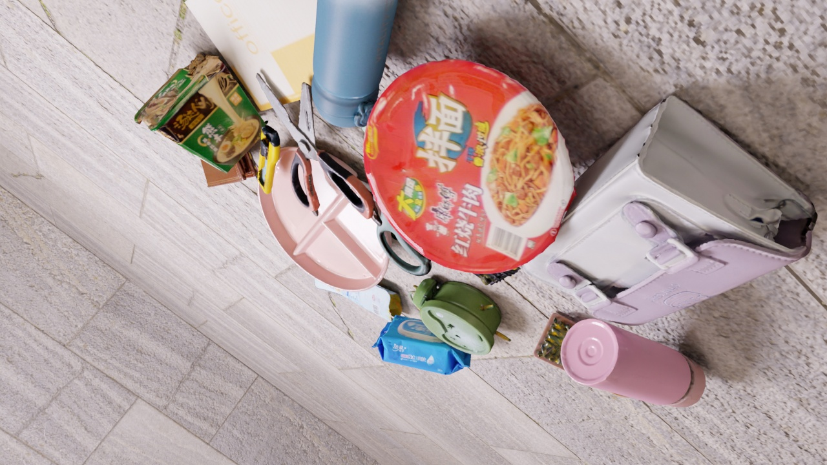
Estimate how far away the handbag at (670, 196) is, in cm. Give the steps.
Edge pixels: (737, 142), (597, 319)
Actual span across the view ≈ 18.8 cm
Span in the image = √((737 − 597)² + (319 − 142)²) = 226 px
Focal length ≈ 590 px
Depth = focal length × actual span ÷ span in the image = 590 × 18.8 ÷ 226 = 49.1 cm
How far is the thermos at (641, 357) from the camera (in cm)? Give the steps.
Edge pixels: (562, 342), (702, 394)
Actual span across the view ≈ 16.0 cm
Span in the image = √((702 − 562)² + (394 − 342)²) = 149 px
Depth = focal length × actual span ÷ span in the image = 590 × 16.0 ÷ 149 = 63.4 cm
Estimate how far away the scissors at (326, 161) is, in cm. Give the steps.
Edge pixels: (257, 73), (379, 220)
Actual span across the view ≈ 22.6 cm
Span in the image = √((379 − 257)² + (220 − 73)²) = 191 px
Depth = focal length × actual span ÷ span in the image = 590 × 22.6 ÷ 191 = 69.8 cm
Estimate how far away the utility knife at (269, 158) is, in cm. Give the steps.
Edge pixels: (272, 128), (265, 193)
Actual span across the view ≈ 8.4 cm
Span in the image = √((272 − 265)² + (193 − 128)²) = 65 px
Depth = focal length × actual span ÷ span in the image = 590 × 8.4 ÷ 65 = 76.2 cm
